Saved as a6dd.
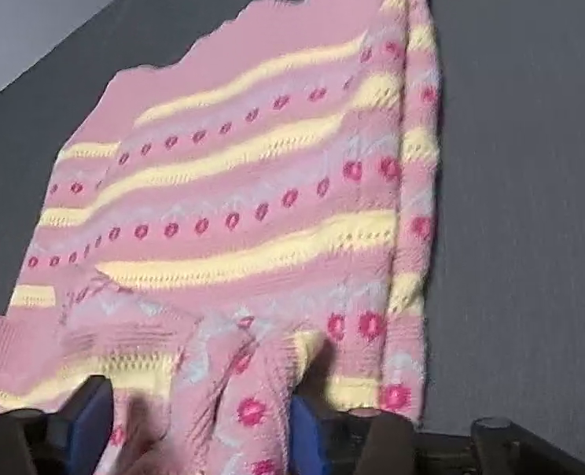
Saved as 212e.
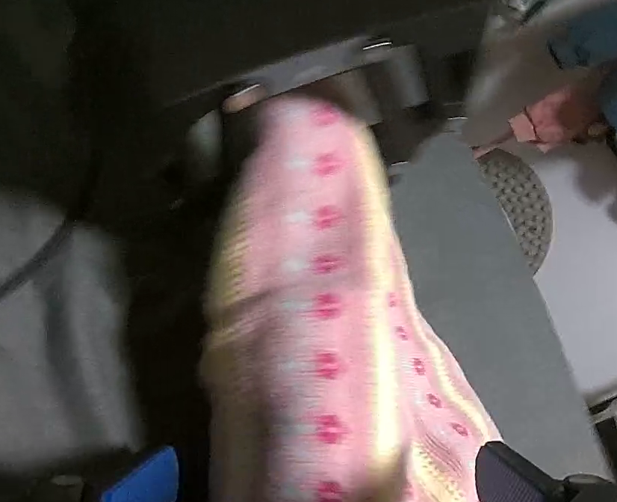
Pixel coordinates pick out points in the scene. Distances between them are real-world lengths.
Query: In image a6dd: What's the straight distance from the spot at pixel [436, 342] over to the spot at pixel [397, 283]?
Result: 2.3 centimeters
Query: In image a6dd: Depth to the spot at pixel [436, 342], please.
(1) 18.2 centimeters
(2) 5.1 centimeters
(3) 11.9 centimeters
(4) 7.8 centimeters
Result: 1
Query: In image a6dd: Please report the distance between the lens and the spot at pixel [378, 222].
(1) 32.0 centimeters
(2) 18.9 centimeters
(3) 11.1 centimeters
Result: 2
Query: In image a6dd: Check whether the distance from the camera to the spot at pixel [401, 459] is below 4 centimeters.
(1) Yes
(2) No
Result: 2
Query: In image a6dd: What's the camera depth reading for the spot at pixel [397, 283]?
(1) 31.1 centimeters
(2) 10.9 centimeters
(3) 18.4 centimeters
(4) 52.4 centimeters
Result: 3
